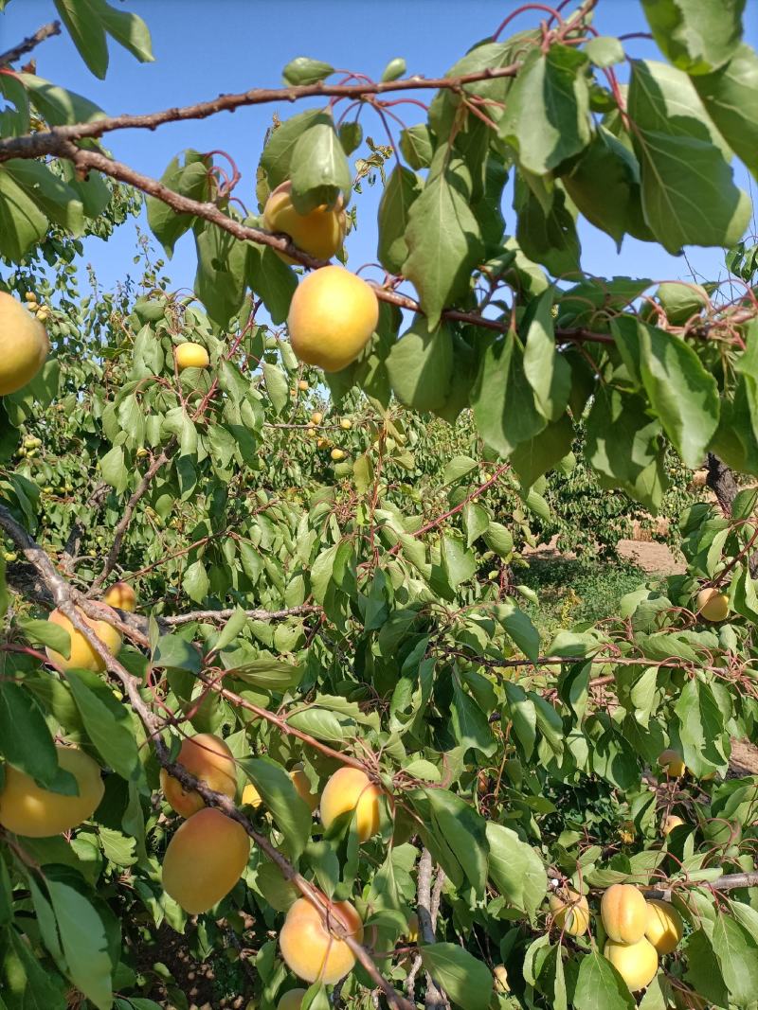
Operator: What's the depth of the yellow apricot at (205,859) in this frame? A rough figure will do.
Robot: 19 in
Operator: What distance is the green leaf at (441,242) from the camera at? A rough figure will do.
Robot: 17 in
Operator: So how far is the green leaf at (441,242) from the yellow apricot at (205,859)? A rough figure will do.
Robot: 13 in
Operator: What's the camera depth reading for the surface at (674,161)? A rough figure will do.
Robot: 15 in
Operator: Can you tell how far the surface at (612,216) is from the camera? A rough figure will do.
Robot: 16 in
